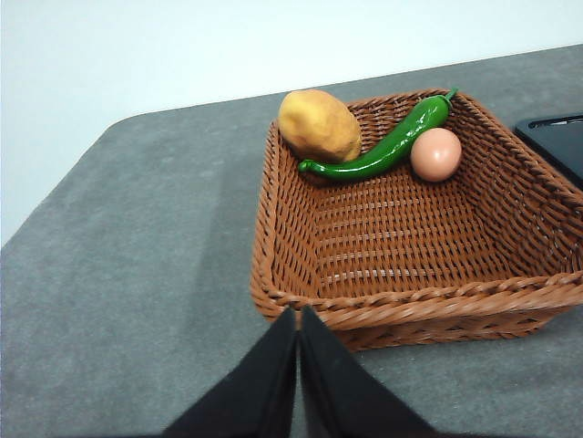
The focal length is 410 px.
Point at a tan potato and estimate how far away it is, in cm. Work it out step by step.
Location: (319, 126)
Endpoints: (277, 118), (360, 132)
Span in the image = √((360 - 277)² + (132 - 118)²) = 84 px
True span ≈ 7.9 cm
Depth = focal length × true span / span in the image = 410 × 7.9 / 84 = 38.6 cm
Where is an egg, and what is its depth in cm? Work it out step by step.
Location: (436, 153)
Endpoints: (424, 179), (448, 131)
Span in the image = √((448 - 424)² + (179 - 131)²) = 54 px
True span ≈ 4.6 cm
Depth = focal length × true span / span in the image = 410 × 4.6 / 54 = 34.9 cm
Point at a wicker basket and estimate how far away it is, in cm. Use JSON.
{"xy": [510, 294], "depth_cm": 19.2}
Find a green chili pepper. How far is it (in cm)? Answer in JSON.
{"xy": [387, 149], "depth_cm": 38.7}
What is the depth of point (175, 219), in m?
0.41
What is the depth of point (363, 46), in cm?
67.2
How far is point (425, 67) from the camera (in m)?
0.70
